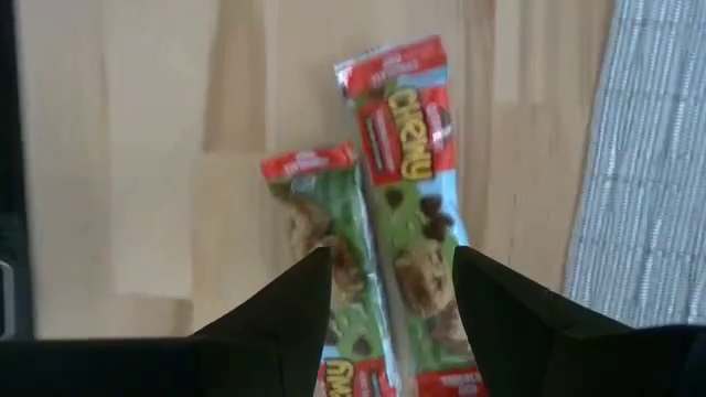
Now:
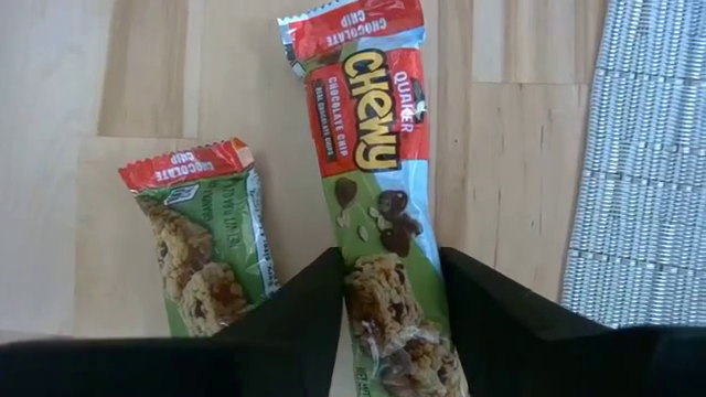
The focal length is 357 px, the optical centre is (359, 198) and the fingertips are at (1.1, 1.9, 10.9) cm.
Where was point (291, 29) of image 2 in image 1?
[344, 73]
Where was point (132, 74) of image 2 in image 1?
[228, 106]
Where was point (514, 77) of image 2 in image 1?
[529, 99]
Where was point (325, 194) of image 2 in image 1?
[379, 199]
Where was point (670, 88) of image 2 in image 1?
[661, 106]
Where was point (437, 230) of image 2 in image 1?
[465, 221]
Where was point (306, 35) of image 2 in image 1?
[356, 77]
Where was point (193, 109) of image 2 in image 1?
[273, 129]
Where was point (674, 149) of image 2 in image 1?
[663, 155]
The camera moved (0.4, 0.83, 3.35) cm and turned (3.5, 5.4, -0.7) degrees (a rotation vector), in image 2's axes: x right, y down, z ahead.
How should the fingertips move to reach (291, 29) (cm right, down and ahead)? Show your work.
Match in image 1: (344, 73)
Lens distortion: small
Without the rotation = (344, 73) rotated by (-3.5, -5.4, 0.7) degrees = (312, 96)
Disparity in y = 96 - 29 = 67 px
Pixels from centre = 96 - 198 = -102 px
Depth = (focal length * move down - pixels from centre * move ahead) / disparity = (357 * 0.83 - (-102) * 3.35) / 67 = (296.31 - (-341.7)) / 67 = 638.01 / 67 = 9.5 cm
Right of the camera = (x - centre x) * depth / focal length = (291 - 359) * 9.5 / 357 = -1.8 cm
Down from the camera = (y - centre y) * depth / focal length = (29 - 198) * 9.5 / 357 = -4.5 cm
Offset = (right, down, depth) - fingertips = (-1.8, -4.5, 9.5) - (1.1, 1.9, 10.9) = (-2.9, -6.4, -1.4) cm
Would the fingertips close on that exact spot? no
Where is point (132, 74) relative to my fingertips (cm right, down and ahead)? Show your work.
Match in image 1: (228, 106)
Lens distortion: small
Without the rotation = (228, 106) rotated by (-3.5, -5.4, 0.7) degrees = (192, 124)
Disparity in x = 192 - 132 = 60 px
Pixels from centre = 192 - 359 = -167 px
Depth = (focal length * move right - pixels from centre * move ahead) / disparity = (357 * 0.4 - (-167) * 3.35) / 60 = (142.8 - (-559.45)) / 60 = 702.25 / 60 = 11.7 cm
Right of the camera = (x - centre x) * depth / focal length = (132 - 359) * 11.7 / 357 = -7.4 cm
Down from the camera = (y - centre y) * depth / focal length = (74 - 198) * 11.7 / 357 = -4.1 cm
Offset = (right, down, depth) - fingertips = (-7.4, -4.1, 11.7) - (1.1, 1.9, 10.9) = (-8.5, -6.0, 0.8) cm
Would the fingertips close on that exact spot? no
